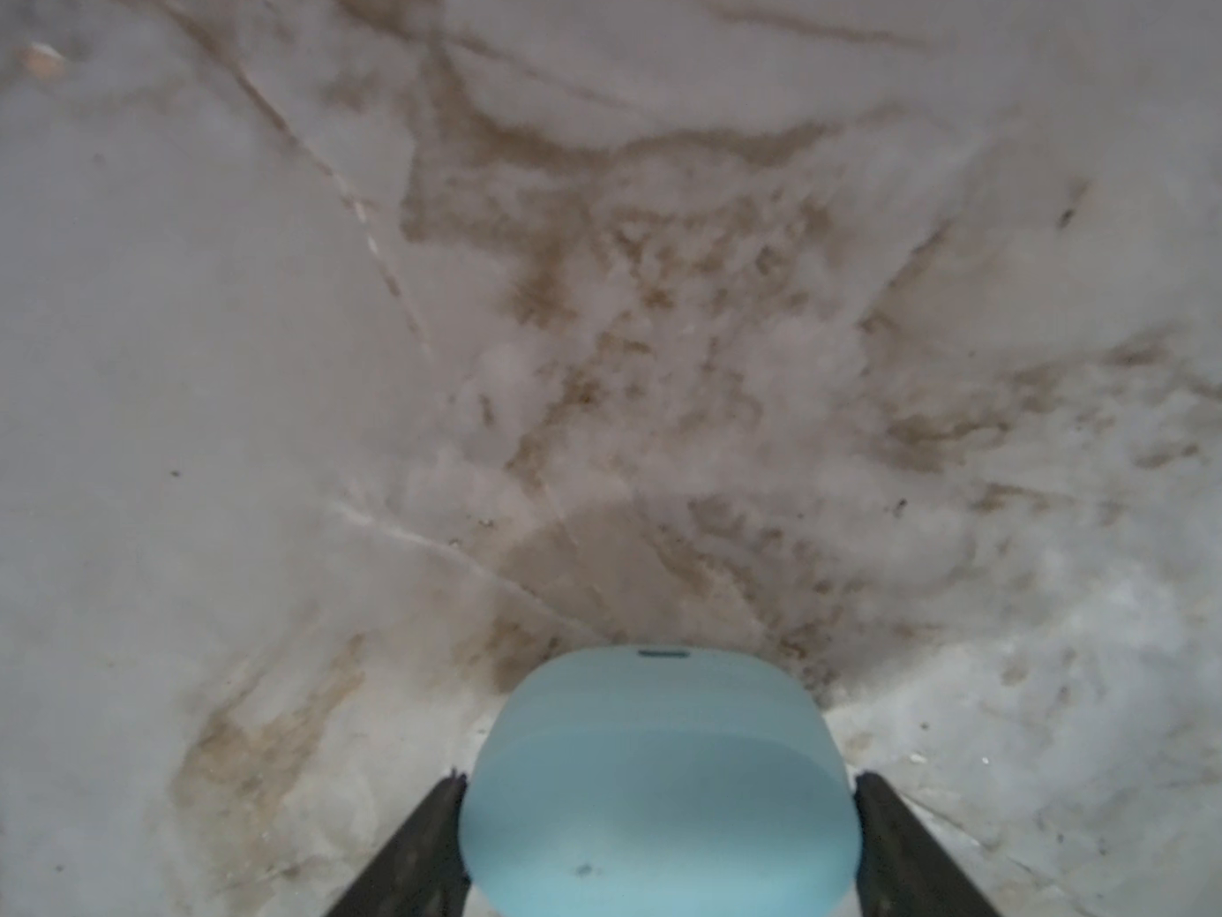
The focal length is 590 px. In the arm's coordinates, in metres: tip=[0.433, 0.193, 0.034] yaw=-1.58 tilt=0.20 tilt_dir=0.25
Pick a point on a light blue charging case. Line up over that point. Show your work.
Light blue charging case: pixel (657, 811)
Going straight down, the gripper lands at: (663, 809)
Offset right in the image ≈ -0.001 m
Offset up in the image ≈ 0.010 m
Image right, in the arm's axes = (cos(yaw), sin(yaw)) = (cos(-1.58), sin(-1.58)) = (-0.009, -1.000)
Image up, in the arm's axes = (-sin(yaw), cos(yaw)) = (1.000, -0.009)
Move = offset right × image right + offset up × image up = -0.001 × (-0.009, -1.000) + 0.010 × (1.000, -0.009) = (0.010, 0.001) m
New position = tip + move = (0.433, 0.193) + (0.010, 0.001) = (0.443, 0.194) m
Distance to move = √(0.010² + 0.001²) = 0.010 m
Lined up already (within 0.02 m)? 0.010 < 0.02, so yes
